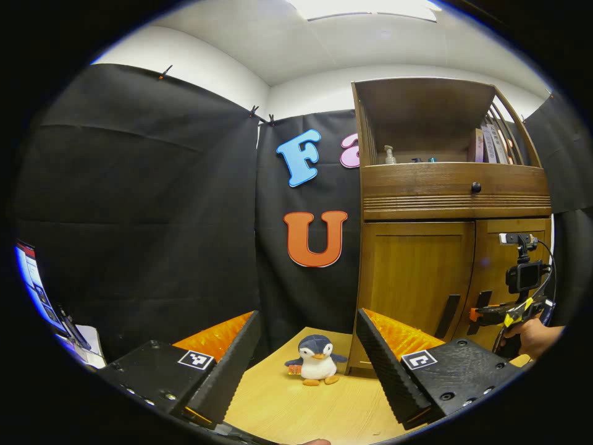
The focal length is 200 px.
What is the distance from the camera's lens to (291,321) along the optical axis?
3.063ft

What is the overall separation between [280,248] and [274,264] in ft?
0.316

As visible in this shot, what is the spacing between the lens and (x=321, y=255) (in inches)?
34.30

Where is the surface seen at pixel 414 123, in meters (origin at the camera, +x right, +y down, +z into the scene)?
(0.490, -0.483, 0.632)

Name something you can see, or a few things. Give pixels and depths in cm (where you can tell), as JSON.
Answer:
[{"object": "small plush penguin", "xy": [317, 360], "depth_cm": 41.0}, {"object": "round knob", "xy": [475, 187], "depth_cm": 28.4}, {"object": "wooden shoe cabinet", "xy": [453, 198], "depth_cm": 31.7}, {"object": "pale wooden floor", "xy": [304, 408]}, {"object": "screen", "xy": [36, 283]}]

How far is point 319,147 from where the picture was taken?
91.0cm

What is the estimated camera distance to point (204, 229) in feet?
2.316

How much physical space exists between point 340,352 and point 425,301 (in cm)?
48.9

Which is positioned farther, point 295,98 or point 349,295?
point 295,98

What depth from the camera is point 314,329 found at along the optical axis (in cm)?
85.2

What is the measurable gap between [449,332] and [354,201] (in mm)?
682

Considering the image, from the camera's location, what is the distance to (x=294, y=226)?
919 mm

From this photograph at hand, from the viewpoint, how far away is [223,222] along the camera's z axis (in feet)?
2.565

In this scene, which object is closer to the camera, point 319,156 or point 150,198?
point 150,198

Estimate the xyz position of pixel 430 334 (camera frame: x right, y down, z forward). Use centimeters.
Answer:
(30.9, 30.4, 31.4)

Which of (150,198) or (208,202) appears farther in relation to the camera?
(208,202)

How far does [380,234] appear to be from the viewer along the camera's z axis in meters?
0.395

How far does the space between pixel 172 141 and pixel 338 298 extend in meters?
1.033
